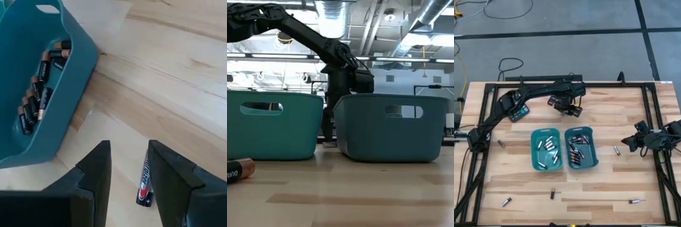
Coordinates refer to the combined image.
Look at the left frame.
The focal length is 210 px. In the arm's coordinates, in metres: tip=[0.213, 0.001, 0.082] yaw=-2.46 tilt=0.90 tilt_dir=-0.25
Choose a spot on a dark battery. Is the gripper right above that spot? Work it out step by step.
Dark battery: pixel (144, 182)
Where the gripper would land: (182, 163)
Offset right in the image ≈ -0.030 m
Offset up in the image ≈ -0.015 m
Image right, in the arm's axes = (cos(yaw), sin(yaw)) = (cos(-2.46), sin(-2.46)) = (-0.777, -0.630)
Image up, in the arm's axes = (-sin(yaw), cos(yaw)) = (0.630, -0.777)
Move = offset right * image right + offset up * image up = -0.030 * (-0.777, -0.630) + (-0.015) * (0.630, -0.777) = (0.014, 0.031) m
Goal = tip + move = (0.213, 0.001) + (0.014, 0.031) = (0.227, 0.032) m
Distance to move = sqrt(0.014^2 + 0.031^2) = 0.034 m
Lined up (within 0.02 m)? 0.034 >= 0.02, so no
